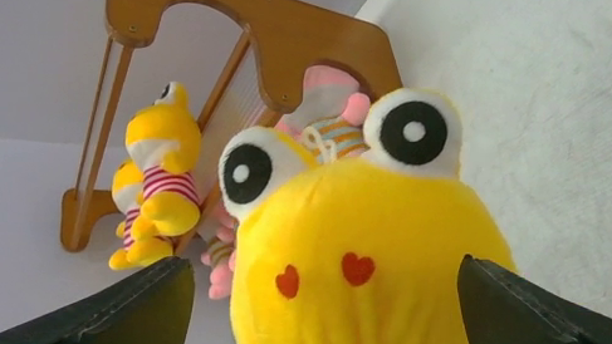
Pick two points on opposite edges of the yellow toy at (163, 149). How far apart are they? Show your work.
Physical span ≈ 18.0 cm
Endpoints: (160, 98), (170, 235)
Span in the image = sqrt((170 - 160)^2 + (235 - 98)^2) = 137 px
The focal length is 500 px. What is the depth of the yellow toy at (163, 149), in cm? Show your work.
Distance from the camera = focal length * physical span / span in the image = 500 * 18.0 / 137 = 65.7 cm
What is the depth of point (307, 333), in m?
0.16
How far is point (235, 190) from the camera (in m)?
0.19
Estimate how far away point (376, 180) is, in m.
0.17
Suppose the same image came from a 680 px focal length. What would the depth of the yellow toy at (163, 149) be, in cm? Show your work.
Distance from the camera = focal length * physical span / span in the image = 680 * 18.0 / 137 = 89.3 cm
